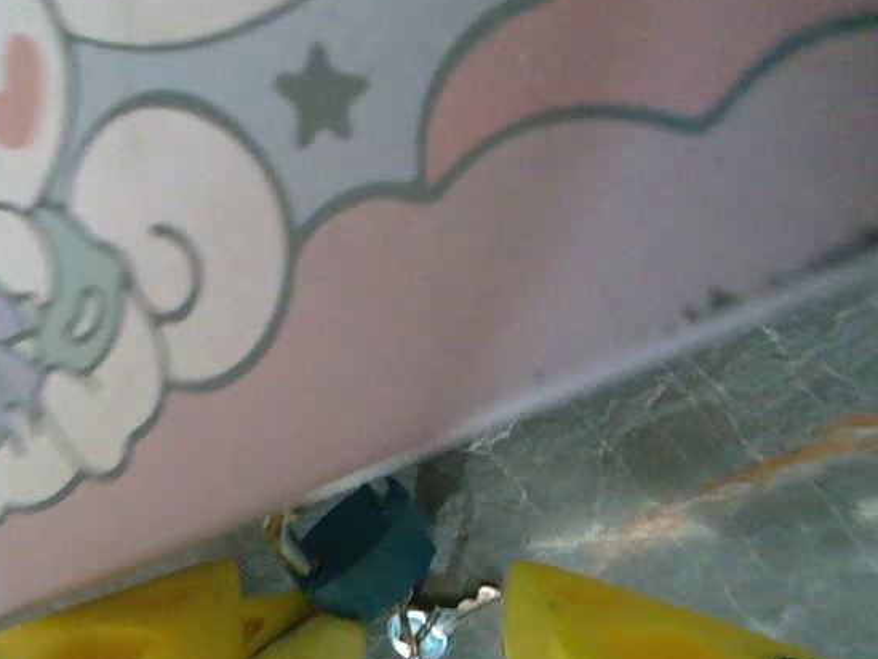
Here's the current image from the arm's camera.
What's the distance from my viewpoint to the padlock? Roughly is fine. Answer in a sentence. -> It's 11 centimetres away.
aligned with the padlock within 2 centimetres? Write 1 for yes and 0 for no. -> 1
